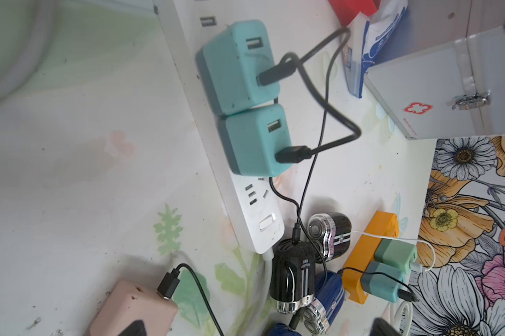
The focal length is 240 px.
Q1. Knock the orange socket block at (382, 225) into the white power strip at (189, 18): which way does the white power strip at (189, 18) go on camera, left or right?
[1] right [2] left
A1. 2

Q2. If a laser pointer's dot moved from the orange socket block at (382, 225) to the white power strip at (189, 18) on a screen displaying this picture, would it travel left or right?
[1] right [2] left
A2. 2

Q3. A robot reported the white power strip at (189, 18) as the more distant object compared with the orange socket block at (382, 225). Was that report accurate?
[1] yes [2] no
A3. 2

